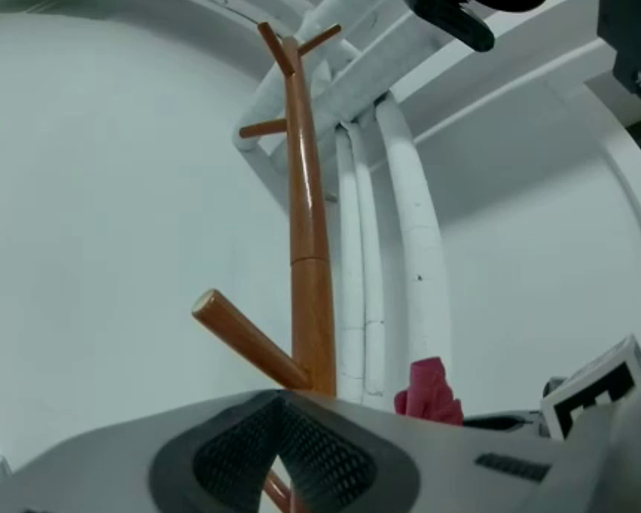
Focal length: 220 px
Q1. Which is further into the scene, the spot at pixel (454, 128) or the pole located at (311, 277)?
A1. the spot at pixel (454, 128)

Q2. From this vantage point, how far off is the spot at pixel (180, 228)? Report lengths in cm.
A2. 59.3cm

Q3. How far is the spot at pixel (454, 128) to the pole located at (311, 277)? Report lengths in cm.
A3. 91.3cm

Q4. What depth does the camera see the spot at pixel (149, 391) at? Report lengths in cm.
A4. 38.6cm

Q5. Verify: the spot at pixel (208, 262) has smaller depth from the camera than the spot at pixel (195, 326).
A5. no

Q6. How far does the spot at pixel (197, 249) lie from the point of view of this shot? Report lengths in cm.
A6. 61.2cm

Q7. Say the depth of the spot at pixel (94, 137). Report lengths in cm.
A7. 45.8cm

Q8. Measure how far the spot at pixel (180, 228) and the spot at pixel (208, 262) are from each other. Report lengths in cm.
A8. 13.7cm

